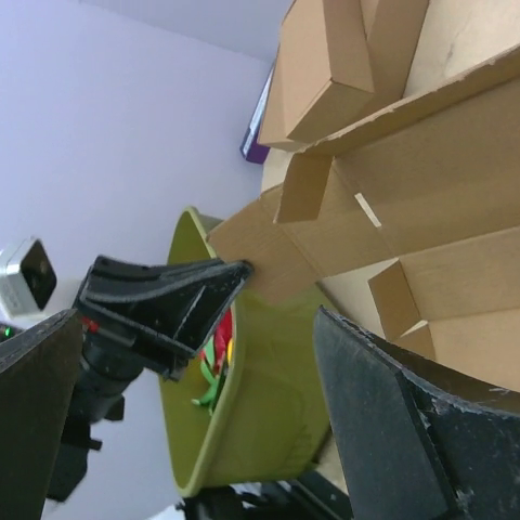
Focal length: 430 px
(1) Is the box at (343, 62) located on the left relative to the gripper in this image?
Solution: no
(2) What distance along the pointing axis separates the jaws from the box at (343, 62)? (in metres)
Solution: approximately 0.343m
